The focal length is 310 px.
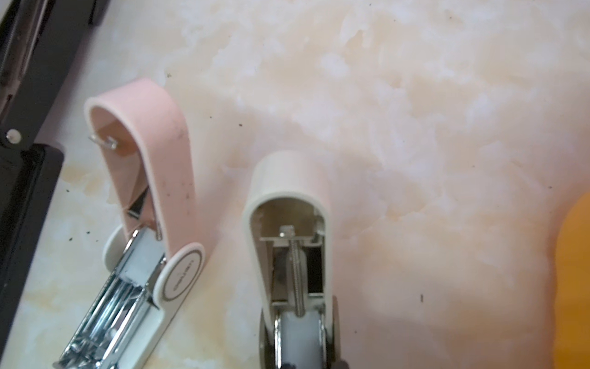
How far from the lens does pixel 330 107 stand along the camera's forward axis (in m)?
0.160

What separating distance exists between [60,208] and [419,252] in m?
0.167

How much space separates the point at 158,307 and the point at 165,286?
0.010m

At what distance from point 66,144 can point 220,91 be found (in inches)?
3.20

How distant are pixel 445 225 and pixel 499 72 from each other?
86 mm

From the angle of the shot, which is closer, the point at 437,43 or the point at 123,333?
the point at 123,333

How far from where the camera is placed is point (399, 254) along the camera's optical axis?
13.1 centimetres

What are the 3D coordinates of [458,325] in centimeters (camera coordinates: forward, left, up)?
(11.9, -6.6, -5.3)

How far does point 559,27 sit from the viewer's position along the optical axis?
0.167m

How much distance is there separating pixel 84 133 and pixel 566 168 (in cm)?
23.6

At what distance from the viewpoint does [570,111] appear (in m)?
0.148

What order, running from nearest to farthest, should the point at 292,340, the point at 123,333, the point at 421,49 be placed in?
the point at 292,340
the point at 123,333
the point at 421,49

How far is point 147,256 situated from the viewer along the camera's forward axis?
11.9cm

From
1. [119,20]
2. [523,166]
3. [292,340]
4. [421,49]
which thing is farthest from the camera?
[119,20]

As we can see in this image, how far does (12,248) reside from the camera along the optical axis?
13.9 cm

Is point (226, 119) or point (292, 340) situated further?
point (226, 119)

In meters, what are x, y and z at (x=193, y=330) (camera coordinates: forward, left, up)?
(0.127, 0.042, -0.057)

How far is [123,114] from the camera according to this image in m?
0.079

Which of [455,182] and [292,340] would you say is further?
[455,182]

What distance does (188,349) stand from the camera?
12.4 centimetres

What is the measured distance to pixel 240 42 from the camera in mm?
180

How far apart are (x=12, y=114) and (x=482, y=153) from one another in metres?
0.212

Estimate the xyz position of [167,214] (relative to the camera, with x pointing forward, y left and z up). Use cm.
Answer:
(10.0, 4.0, -0.9)
